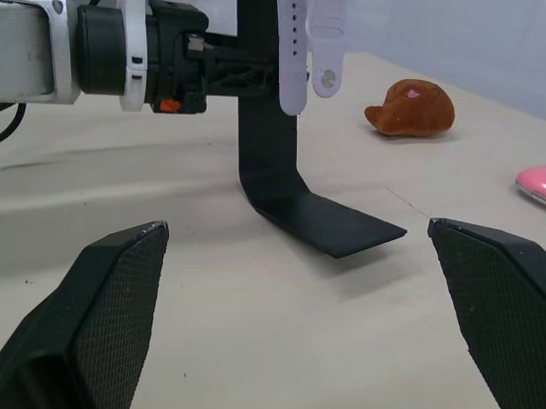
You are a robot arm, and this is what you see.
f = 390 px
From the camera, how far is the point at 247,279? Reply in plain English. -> 8.3 inches, roughly.
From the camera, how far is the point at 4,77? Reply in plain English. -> 7.0 inches, roughly.
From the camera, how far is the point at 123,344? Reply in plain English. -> 2.8 inches, roughly.
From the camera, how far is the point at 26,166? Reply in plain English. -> 11.1 inches, roughly.
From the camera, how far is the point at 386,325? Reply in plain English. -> 7.6 inches, roughly.
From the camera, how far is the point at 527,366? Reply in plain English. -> 2.7 inches, roughly.
